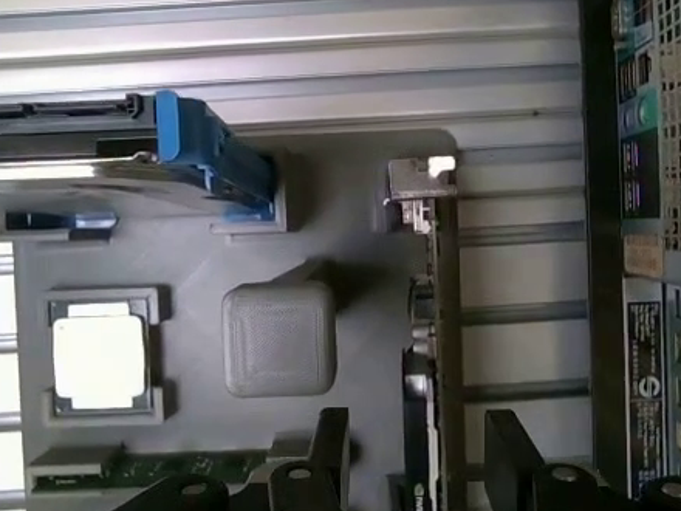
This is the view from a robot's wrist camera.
Depth reading at the graphics card at (438,329)? Roughly is fine.
22 centimeters
How much farther into the scene does the spot at (186,90) lie than the spot at (282,181)? Roughly is fine.
5 centimeters
How far apart, point to point, are the graphics card at (438,329) and the hard drive at (34,158)? Roughly is fine.
14 centimeters
depth from camera for the hard drive at (34,158)
Roughly is fine.
15 centimeters
Report the point-to-point distance between the spot at (482,234) and the spot at (265,367). Roughly is fine.
17 centimeters
Which is closer: the spot at (265,367), the spot at (79,497)?
The spot at (265,367)
How much distance separates the camera from the spot at (121,389)? Roughly is fine.
29 centimeters
